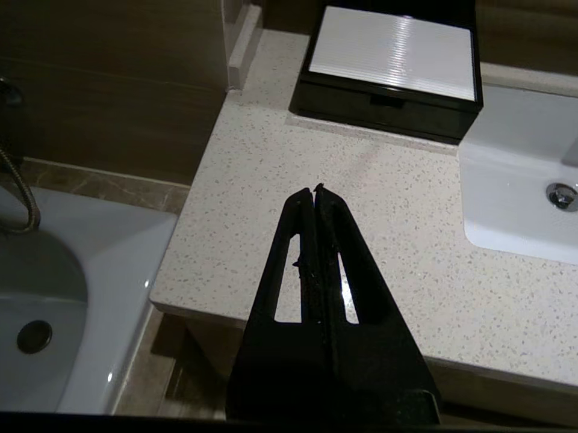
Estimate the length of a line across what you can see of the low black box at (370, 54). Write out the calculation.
True span ≈ 21.6 cm
Opposite edges: (308, 43), (480, 75)
Span in the image = sqrt((480 - 308)^2 + (75 - 43)^2) = 175 px
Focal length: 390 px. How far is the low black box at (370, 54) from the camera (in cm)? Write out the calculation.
Depth = focal length * true span / span in the image = 390 * 21.6 / 175 = 48.1 cm
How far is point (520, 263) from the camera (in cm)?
42.1
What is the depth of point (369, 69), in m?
0.475
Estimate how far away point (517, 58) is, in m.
0.603
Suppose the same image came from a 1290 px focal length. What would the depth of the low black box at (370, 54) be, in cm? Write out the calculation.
Depth = focal length * true span / span in the image = 1290 * 21.6 / 175 = 159.2 cm
